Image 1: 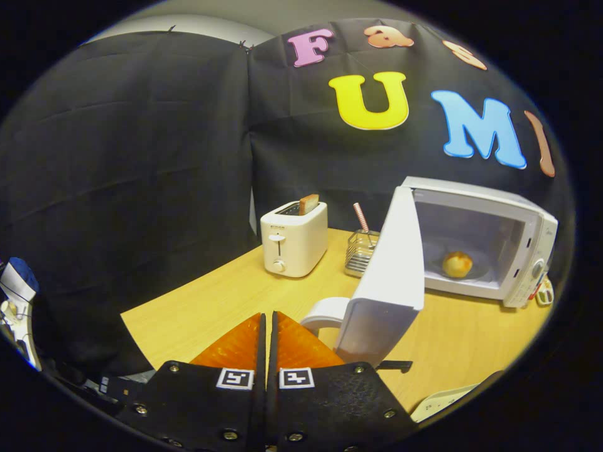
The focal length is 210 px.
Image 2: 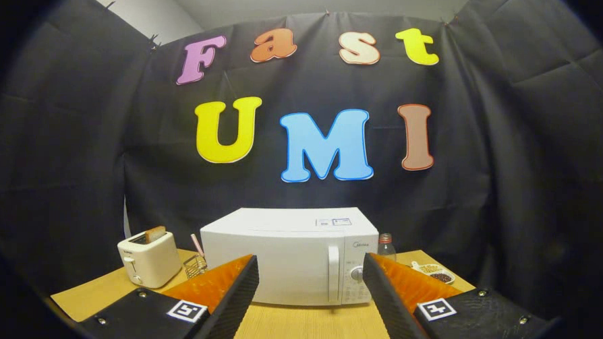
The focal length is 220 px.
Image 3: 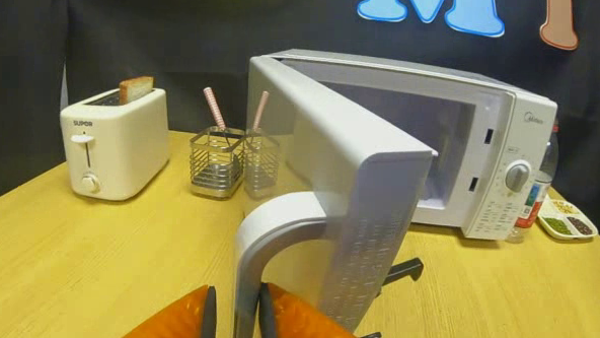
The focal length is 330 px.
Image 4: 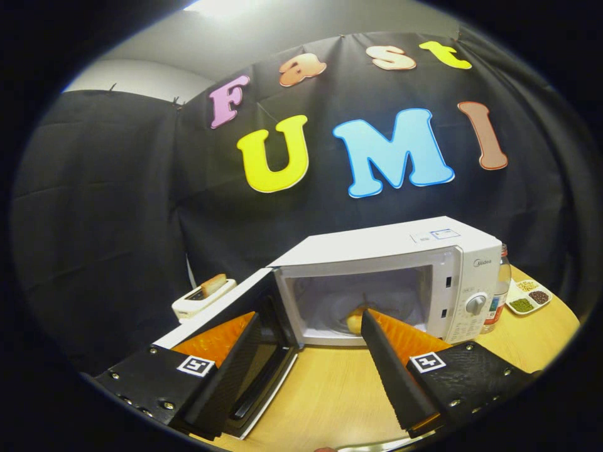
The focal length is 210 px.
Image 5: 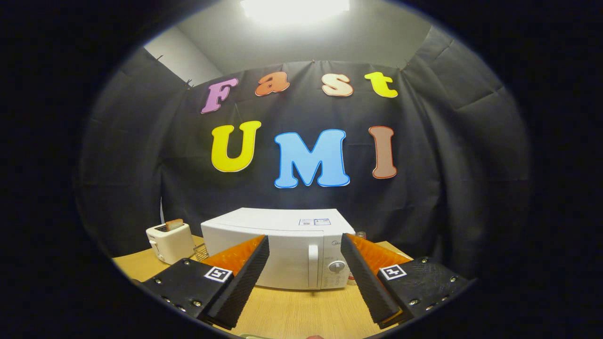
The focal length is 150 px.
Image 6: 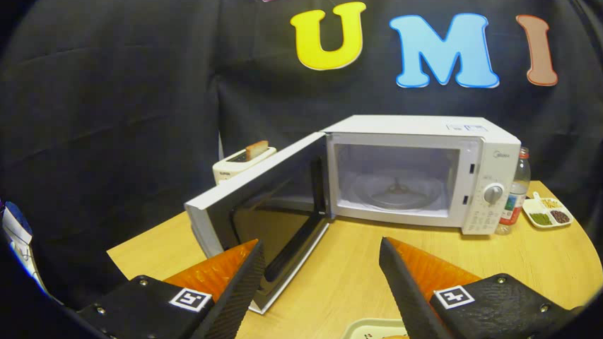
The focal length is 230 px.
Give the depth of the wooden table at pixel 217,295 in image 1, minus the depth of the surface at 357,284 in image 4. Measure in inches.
-4.6 inches

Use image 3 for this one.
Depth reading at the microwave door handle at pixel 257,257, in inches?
5.0 inches

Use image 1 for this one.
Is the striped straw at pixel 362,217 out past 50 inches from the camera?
Nope

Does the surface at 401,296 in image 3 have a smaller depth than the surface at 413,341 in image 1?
Nope

